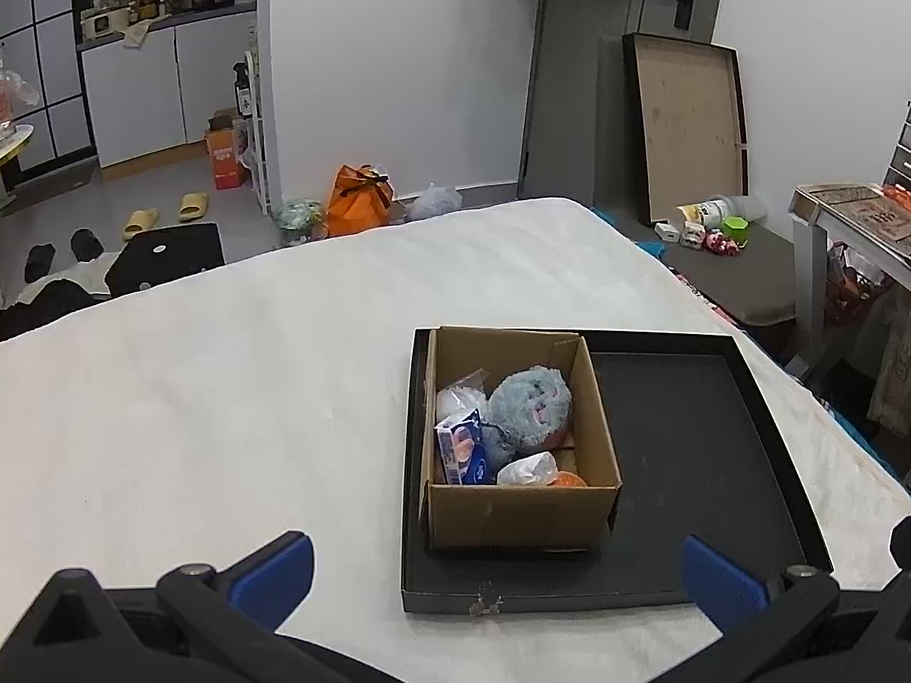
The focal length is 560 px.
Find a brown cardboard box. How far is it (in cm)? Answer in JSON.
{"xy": [466, 513], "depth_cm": 42.0}
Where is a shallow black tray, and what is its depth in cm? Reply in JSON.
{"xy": [704, 462], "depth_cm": 57.2}
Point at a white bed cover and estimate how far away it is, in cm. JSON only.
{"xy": [188, 421], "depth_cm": 56.0}
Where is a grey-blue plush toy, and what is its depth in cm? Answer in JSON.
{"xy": [525, 418], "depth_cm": 50.9}
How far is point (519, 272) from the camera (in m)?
0.819
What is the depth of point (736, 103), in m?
1.094
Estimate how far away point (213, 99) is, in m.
2.187
